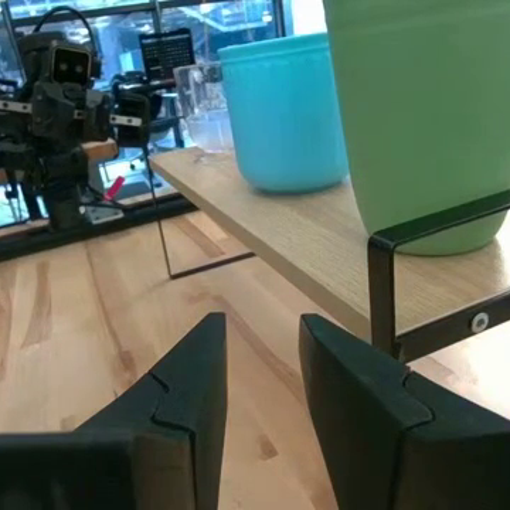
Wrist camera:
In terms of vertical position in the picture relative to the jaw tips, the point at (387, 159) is further up.
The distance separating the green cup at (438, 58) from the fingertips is 0.11 m.
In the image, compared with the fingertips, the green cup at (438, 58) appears higher.
